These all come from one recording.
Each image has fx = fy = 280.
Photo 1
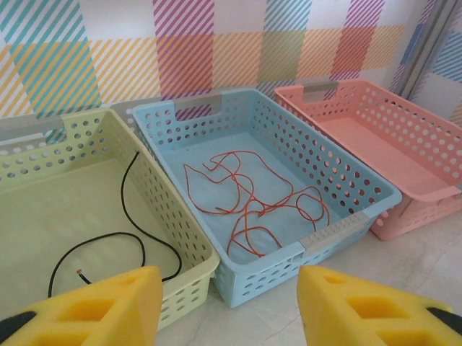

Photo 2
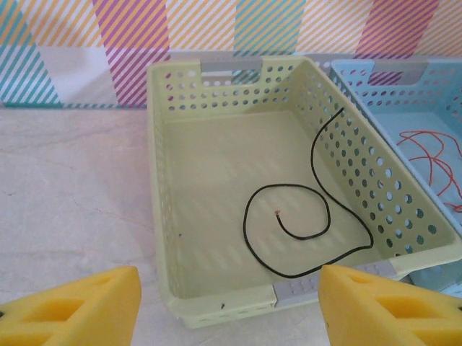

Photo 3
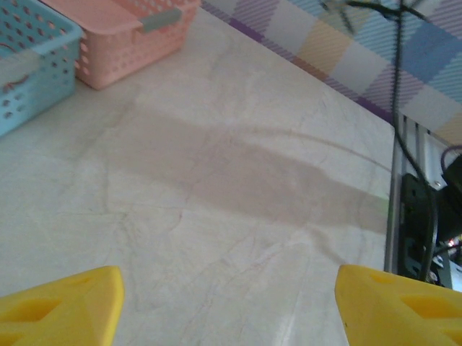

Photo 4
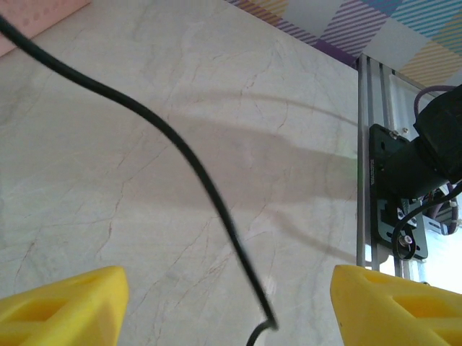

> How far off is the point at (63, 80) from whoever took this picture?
29.1 cm.
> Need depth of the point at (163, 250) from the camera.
23.6 cm.
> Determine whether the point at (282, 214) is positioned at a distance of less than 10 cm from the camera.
Nope.
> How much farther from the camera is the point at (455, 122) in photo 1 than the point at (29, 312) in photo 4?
55.9 cm.
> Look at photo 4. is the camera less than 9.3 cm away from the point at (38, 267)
Nope.
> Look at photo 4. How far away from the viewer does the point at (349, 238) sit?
30.8 cm.
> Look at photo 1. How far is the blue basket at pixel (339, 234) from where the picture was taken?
24.7 cm.
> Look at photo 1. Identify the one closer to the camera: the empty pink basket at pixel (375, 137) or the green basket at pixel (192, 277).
The green basket.
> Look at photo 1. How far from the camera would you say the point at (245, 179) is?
41.5 cm.
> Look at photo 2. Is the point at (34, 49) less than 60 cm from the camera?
Yep.
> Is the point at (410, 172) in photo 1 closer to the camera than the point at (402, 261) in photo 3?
Nope.
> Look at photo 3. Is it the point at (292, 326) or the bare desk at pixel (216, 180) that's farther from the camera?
The bare desk at pixel (216, 180).
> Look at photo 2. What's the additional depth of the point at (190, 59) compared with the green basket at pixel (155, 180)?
13.2 cm.
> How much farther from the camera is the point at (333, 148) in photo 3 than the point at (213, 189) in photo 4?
16.9 cm.
